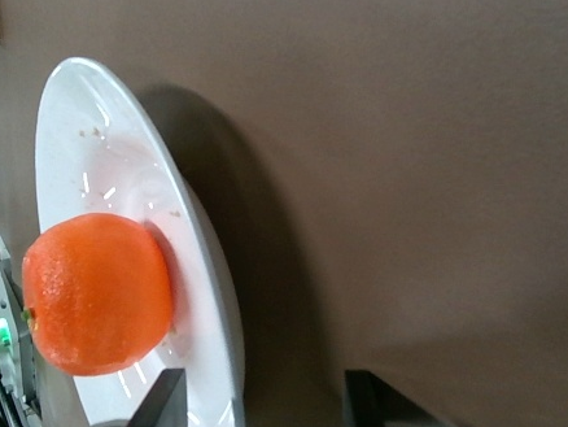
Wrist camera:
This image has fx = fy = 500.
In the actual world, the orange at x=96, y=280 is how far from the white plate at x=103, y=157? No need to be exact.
7 centimetres
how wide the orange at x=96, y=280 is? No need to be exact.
6 centimetres
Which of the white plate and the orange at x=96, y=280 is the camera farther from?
the white plate
